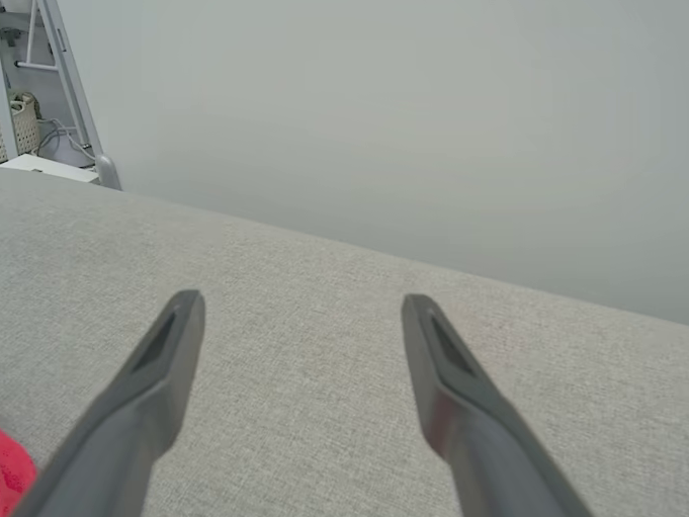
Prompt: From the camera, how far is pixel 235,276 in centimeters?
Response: 38.3 cm

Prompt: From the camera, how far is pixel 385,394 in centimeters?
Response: 29.6 cm

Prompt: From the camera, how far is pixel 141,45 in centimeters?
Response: 67.8 cm

